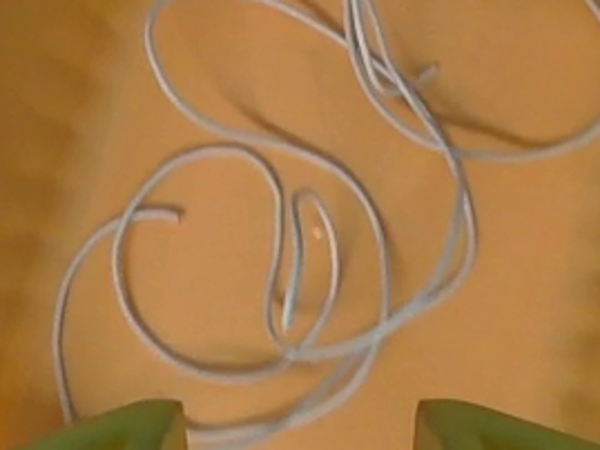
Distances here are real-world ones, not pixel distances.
Measured point to point, pixel 516,442 and pixel 16,154 are 15.9cm apart.
The depth gap between pixel 516,442 and the farther pixel 163,328 is 15.7cm.
Along the camera's viewing axis, pixel 32,308 is 23.5cm out.
In camera coordinates, pixel 16,154 has a depth of 20.9cm.
